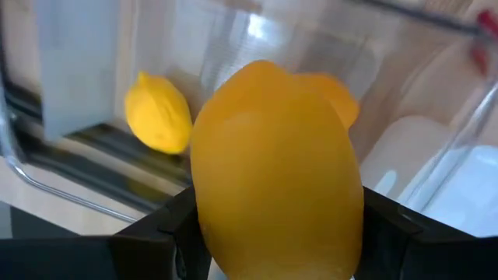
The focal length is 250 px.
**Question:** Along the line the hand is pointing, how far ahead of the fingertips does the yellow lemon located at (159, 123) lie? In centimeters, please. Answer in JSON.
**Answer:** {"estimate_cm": 9.4}

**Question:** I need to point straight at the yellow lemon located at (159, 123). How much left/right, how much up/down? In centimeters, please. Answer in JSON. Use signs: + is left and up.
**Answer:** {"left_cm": 8.3, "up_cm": 0.2}

